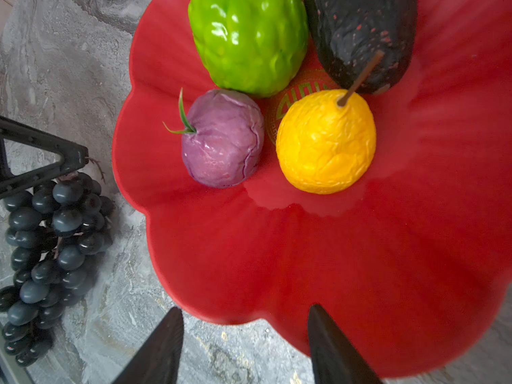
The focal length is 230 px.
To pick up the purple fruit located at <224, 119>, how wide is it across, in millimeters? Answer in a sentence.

For the purple fruit located at <224, 119>, the width is 48 mm.

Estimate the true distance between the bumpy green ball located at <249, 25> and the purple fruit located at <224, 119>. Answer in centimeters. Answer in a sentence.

In the real scene, the bumpy green ball located at <249, 25> and the purple fruit located at <224, 119> are separated by 4.4 cm, point to point.

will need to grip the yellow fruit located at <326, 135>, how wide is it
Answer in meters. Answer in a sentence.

The width across the yellow fruit located at <326, 135> works out to 0.048 m.

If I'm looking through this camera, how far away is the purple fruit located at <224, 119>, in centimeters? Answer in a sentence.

The purple fruit located at <224, 119> lies at roughly 12.3 cm from the camera.

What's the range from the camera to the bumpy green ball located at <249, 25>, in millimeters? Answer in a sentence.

The bumpy green ball located at <249, 25> appears at a camera distance of 112 mm.

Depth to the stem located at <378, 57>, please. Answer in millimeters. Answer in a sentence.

The stem located at <378, 57> lies at roughly 98 mm from the camera.

